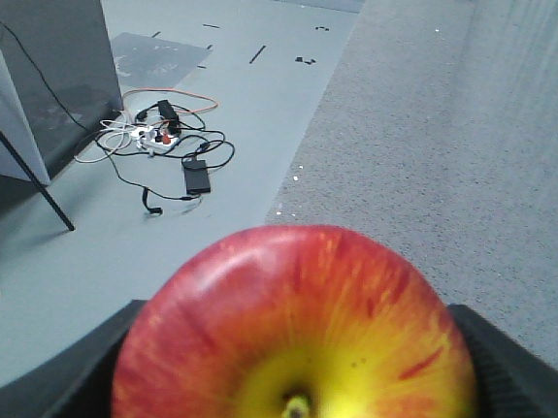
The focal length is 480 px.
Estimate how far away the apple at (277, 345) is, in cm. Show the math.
Real size ≈ 6.6 cm
Edge pixels: (122, 345), (465, 345)
Size in pixels = 465 - 122 = 343 px
Depth = focal length · real size / size in pixels = 480 · 6.6 / 343 = 9.2 cm
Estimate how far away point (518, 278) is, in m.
0.63
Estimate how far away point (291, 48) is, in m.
3.11
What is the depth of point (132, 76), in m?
2.73
